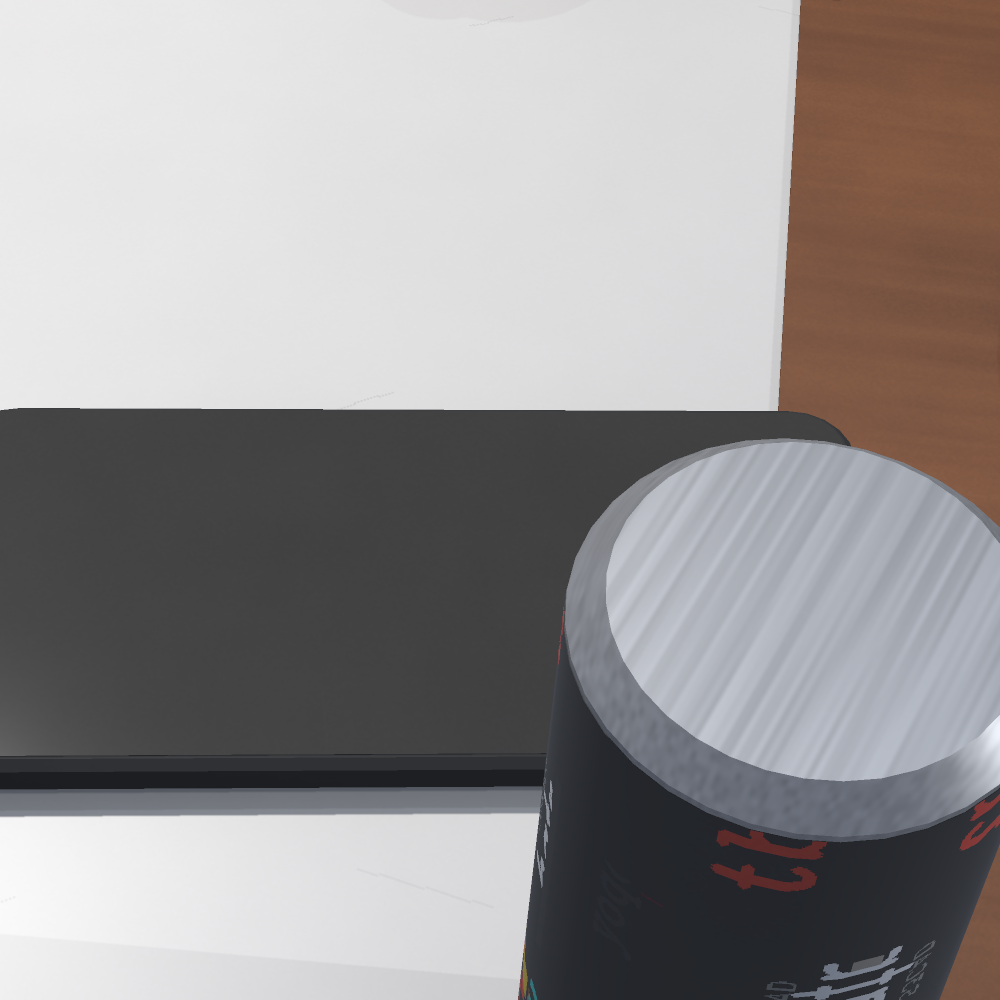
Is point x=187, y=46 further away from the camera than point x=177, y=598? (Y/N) Y
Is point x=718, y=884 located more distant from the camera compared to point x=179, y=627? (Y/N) N
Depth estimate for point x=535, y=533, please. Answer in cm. 42.8
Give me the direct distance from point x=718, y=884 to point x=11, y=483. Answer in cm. 20.6
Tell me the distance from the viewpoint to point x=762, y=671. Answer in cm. 25.6
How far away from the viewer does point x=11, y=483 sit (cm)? 42.9
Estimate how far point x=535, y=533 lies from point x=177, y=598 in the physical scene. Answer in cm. 6.3
